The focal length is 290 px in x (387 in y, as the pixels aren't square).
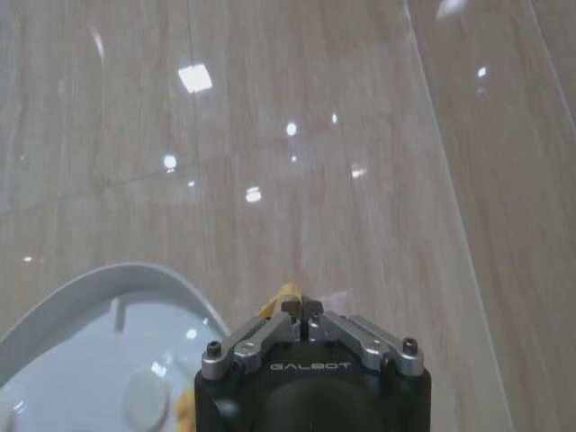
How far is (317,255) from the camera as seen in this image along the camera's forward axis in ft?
1.83

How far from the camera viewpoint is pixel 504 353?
46.8cm

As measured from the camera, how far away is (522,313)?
1.362 ft

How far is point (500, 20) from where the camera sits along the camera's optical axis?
1.282 feet

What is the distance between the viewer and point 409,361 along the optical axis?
5.08 inches

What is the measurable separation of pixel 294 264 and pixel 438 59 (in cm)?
40.2

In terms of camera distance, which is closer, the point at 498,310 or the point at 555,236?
the point at 555,236

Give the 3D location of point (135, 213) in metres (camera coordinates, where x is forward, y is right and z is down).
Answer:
(0.600, -0.318, -0.007)

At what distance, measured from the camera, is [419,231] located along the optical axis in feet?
1.80

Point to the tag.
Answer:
[280, 295]

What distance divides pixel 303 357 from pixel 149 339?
0.20 metres

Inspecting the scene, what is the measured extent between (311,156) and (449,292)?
1.053 ft

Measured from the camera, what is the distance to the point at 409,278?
53.5cm

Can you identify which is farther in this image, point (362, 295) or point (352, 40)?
point (352, 40)

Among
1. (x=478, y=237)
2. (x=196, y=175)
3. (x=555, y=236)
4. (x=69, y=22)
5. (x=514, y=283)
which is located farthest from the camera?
(x=69, y=22)

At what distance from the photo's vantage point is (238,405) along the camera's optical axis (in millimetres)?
113

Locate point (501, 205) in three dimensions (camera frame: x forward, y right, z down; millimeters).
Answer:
(431, 317, -14)

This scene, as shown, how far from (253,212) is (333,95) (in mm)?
251
